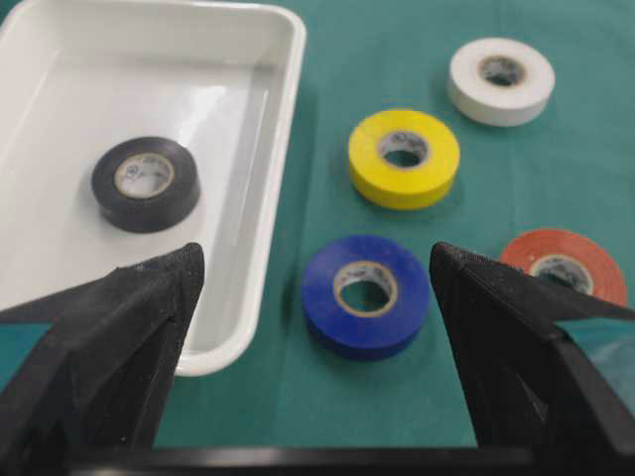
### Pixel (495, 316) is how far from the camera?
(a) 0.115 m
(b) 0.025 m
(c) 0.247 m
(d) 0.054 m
(a)

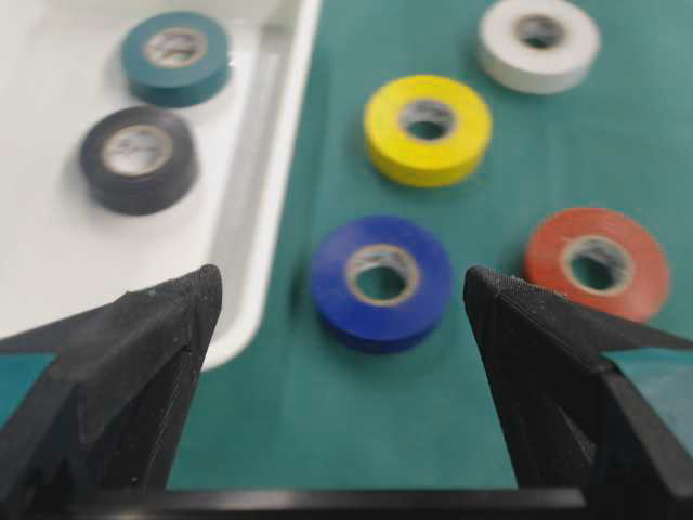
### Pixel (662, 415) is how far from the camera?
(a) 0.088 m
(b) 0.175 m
(a)

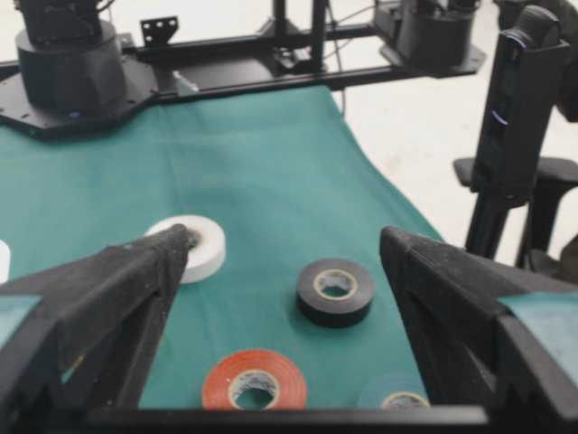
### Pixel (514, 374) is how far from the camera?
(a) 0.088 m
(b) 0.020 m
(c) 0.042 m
(a)

